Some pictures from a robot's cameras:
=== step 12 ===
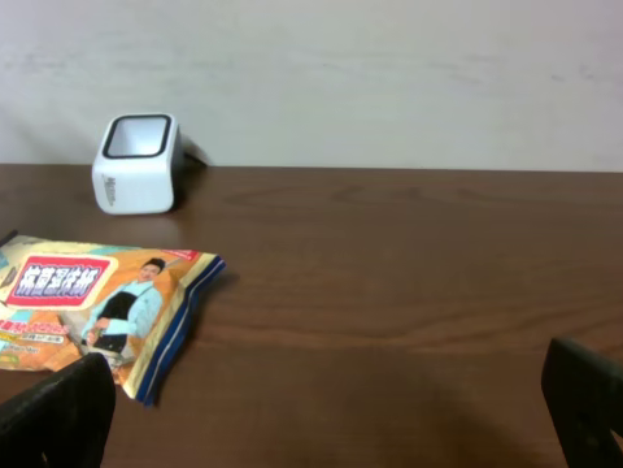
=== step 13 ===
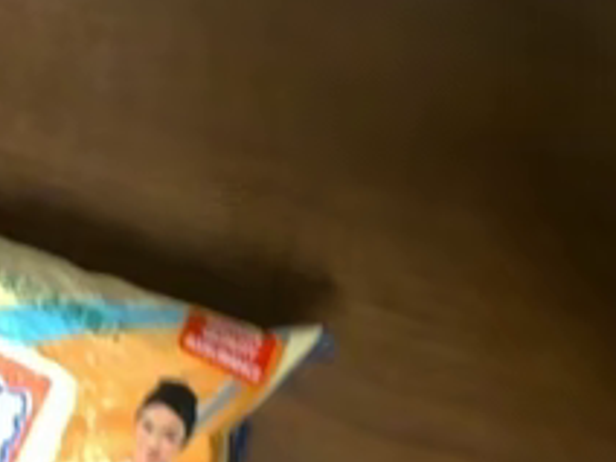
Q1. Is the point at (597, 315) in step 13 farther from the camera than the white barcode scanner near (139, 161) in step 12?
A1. no

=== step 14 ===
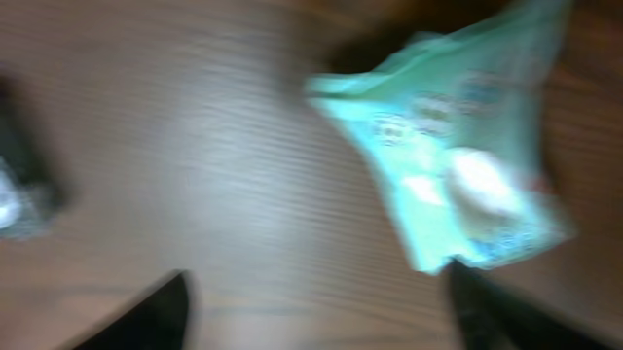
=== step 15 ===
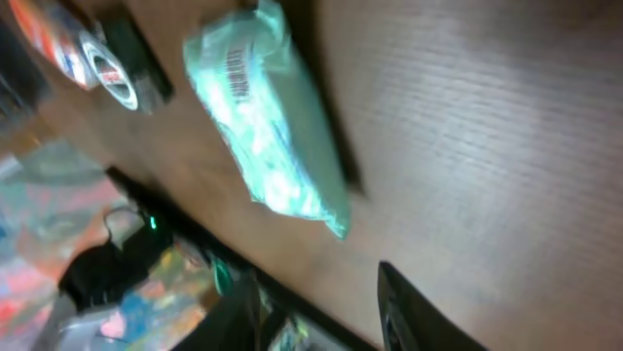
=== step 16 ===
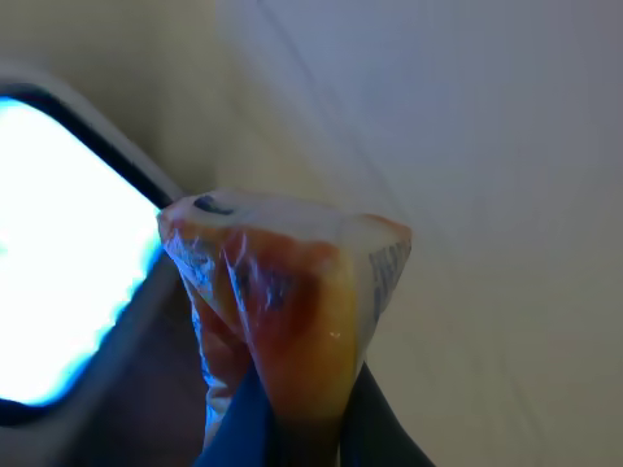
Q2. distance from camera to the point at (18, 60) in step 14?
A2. 13.2 cm

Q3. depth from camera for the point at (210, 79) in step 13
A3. 33.9 cm

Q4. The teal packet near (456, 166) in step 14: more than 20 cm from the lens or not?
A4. no

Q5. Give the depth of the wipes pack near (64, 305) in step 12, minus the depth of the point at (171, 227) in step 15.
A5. -19.4 cm

